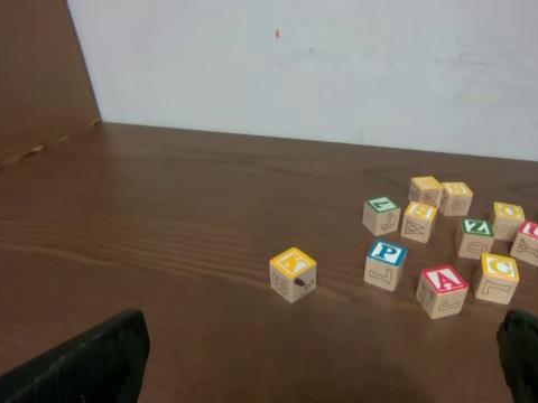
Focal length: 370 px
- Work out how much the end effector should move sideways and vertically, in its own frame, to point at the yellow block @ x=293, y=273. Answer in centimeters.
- Left by 2.3 centimeters, then down by 11.5 centimeters
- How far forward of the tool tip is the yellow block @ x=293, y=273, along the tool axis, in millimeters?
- Roughly 175 millimeters
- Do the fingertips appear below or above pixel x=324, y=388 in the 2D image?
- Above
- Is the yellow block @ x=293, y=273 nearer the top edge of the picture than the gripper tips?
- Yes
